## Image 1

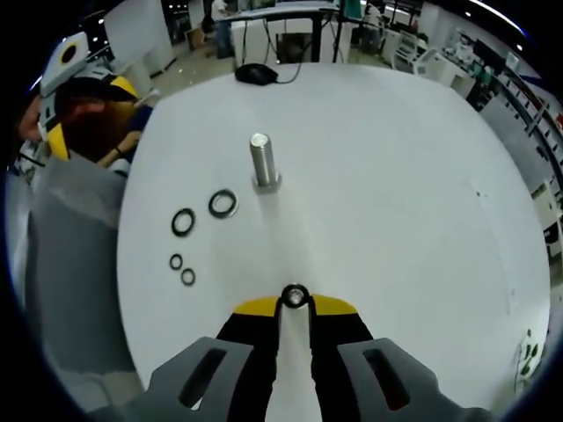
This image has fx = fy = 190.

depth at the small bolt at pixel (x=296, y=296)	12.8 cm
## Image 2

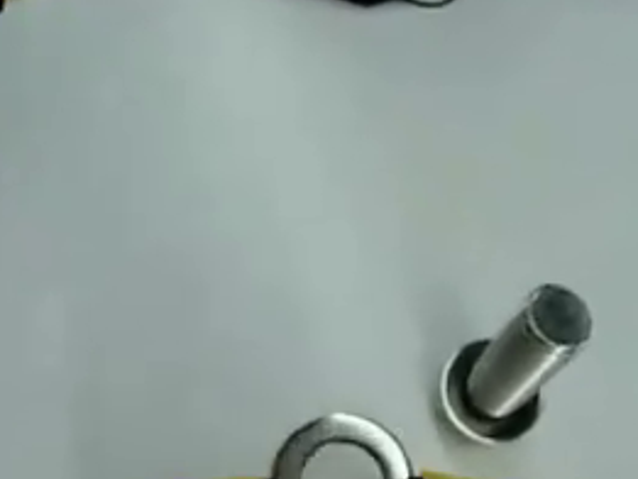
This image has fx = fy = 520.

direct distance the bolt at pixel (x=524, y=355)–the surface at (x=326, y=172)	13.4 cm
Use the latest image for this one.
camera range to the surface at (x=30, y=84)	27.4 cm
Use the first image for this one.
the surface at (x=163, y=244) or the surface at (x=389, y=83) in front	the surface at (x=163, y=244)
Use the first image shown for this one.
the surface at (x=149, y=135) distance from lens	27.5 cm
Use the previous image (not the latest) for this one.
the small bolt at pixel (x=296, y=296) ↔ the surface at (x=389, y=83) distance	55.2 cm
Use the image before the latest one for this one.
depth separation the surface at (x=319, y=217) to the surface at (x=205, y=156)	4.2 cm
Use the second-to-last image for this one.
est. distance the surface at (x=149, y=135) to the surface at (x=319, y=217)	36.0 cm
